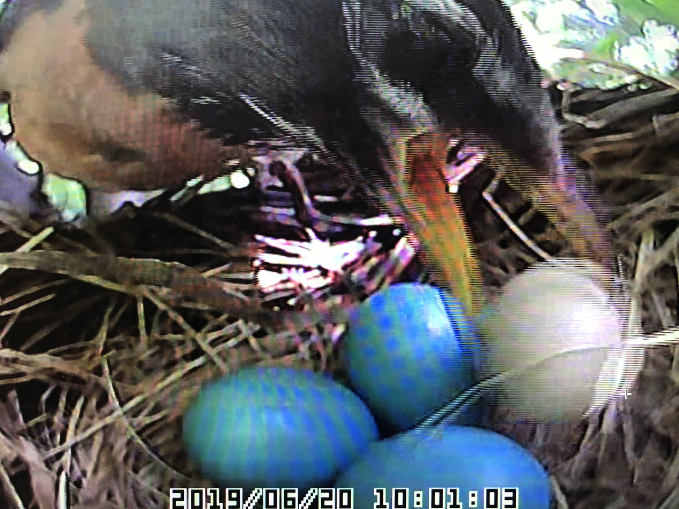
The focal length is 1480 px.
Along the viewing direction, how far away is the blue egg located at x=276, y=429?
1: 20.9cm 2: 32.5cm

1: 20.9cm

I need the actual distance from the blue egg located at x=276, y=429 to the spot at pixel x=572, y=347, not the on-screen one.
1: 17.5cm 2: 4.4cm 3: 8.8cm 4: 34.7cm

2: 4.4cm

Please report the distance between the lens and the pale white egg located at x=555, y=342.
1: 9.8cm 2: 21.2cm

2: 21.2cm

